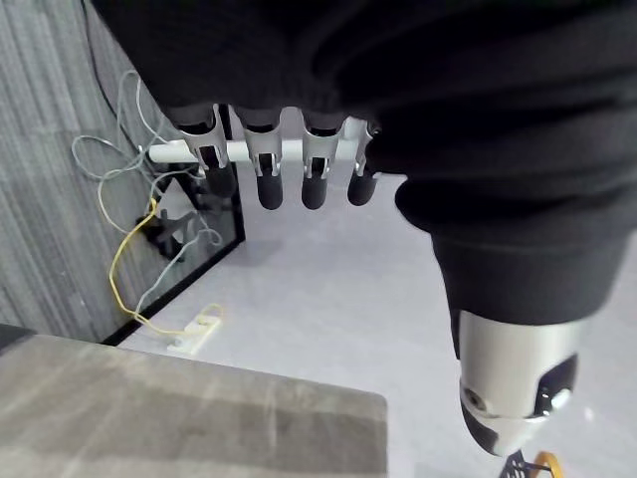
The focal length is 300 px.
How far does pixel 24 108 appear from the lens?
24.79 inches

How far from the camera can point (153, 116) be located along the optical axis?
0.96 m

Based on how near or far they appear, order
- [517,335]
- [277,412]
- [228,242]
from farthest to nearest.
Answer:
[228,242] > [277,412] > [517,335]

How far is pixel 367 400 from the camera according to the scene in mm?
83

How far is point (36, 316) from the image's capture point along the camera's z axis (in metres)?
0.68

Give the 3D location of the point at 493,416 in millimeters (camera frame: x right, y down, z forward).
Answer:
(39, 39, 71)

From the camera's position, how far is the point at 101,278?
82.8 cm

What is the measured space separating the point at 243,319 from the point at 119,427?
88.6cm

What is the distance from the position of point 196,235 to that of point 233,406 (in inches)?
47.99

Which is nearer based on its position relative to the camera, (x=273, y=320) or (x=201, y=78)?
(x=201, y=78)

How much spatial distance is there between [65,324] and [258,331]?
1.554 ft

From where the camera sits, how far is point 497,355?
62 mm

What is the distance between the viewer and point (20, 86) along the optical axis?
0.62 m

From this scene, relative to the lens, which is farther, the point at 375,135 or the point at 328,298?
the point at 328,298

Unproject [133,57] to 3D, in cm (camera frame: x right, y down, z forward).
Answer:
(-4.0, -4.0, 6.3)

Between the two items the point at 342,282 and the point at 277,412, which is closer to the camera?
the point at 277,412

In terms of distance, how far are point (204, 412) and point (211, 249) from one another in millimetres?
1300

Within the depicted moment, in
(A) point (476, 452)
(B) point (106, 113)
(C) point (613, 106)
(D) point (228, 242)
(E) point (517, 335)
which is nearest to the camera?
(C) point (613, 106)

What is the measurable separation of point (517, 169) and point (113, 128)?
1059mm

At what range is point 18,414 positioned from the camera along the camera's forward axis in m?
0.08

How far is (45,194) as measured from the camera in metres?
0.69

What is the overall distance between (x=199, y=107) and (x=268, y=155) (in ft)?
0.22

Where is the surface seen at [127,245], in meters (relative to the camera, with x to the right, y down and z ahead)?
(-0.595, -0.011, 0.899)
